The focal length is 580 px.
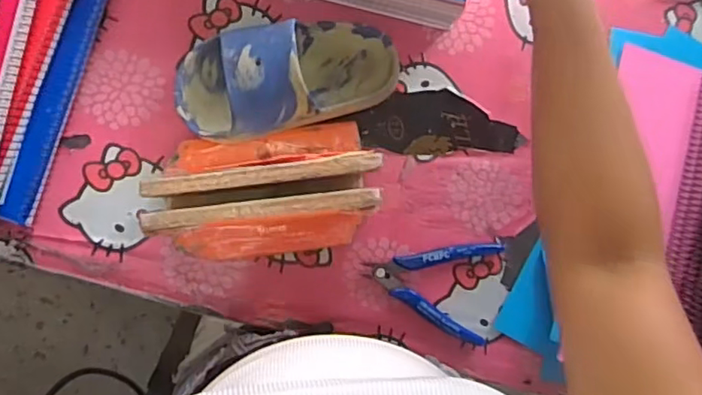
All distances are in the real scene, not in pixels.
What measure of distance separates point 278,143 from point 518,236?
0.23m

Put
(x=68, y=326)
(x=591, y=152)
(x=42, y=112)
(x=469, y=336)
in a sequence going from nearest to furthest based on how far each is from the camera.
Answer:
(x=591, y=152) → (x=42, y=112) → (x=469, y=336) → (x=68, y=326)

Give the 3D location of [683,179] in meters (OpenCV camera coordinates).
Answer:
(0.311, -0.017, 0.547)

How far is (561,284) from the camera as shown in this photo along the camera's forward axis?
384 mm

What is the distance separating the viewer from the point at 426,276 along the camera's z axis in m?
0.51

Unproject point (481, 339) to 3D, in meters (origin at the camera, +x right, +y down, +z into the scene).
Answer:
(0.113, 0.124, 0.507)

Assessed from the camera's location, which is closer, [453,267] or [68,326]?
[453,267]

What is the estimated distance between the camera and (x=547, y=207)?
1.306ft

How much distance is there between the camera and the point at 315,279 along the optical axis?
19.44 inches

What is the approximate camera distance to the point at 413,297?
1.639ft

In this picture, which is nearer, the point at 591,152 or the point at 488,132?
the point at 591,152

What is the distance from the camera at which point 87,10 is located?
0.46 m

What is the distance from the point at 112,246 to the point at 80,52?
0.15m

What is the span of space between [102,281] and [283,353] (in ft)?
0.57

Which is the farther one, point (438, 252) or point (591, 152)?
point (438, 252)

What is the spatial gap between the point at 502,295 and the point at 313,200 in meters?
0.23

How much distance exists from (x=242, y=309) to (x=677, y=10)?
483mm

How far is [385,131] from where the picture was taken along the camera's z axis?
50.1 cm

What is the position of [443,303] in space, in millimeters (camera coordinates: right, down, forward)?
(81, 93, 513)

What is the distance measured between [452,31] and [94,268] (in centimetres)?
36.0

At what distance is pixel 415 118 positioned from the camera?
1.663 ft

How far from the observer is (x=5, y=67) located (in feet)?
1.40

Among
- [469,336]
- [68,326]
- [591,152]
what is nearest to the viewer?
[591,152]
